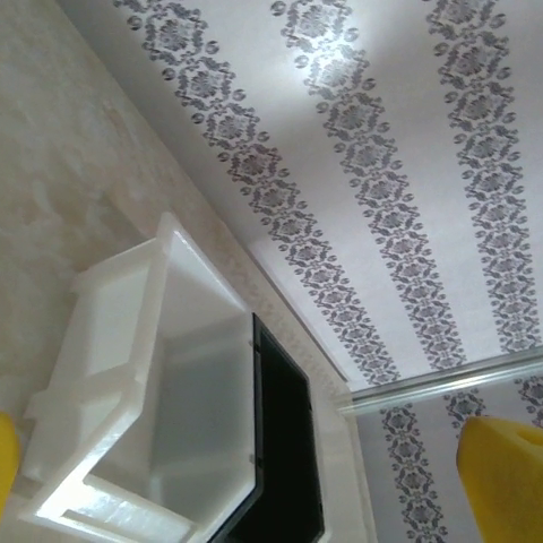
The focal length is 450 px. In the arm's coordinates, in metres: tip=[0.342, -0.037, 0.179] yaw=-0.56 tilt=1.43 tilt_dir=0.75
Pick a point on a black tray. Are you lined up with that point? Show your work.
Black tray: at (286, 451)
Where the gripper would land if lowered straight down: left of the image
Offset right in the image ≈ 0.285 m
Offset up in the image ≈ 0.139 m
Image right, in the arm's axes = (cos(yaw), sin(yaw)) = (cos(-0.56), sin(-0.56)) = (0.847, -0.531)
Image up, in the arm's axes = (-sin(yaw), cos(yaw)) = (0.531, 0.847)
Move = offset right × image right + offset up × image up = 0.285 × (0.847, -0.531) + 0.139 × (0.531, 0.847) = (0.315, -0.034) m
New position = tip + move = (0.342, -0.037) + (0.315, -0.034) = (0.657, -0.071) m
Distance to move = √(0.315² + (-0.034)²) = 0.317 m
Lined up (within 0.02 m)? 0.317 ≥ 0.02, so no
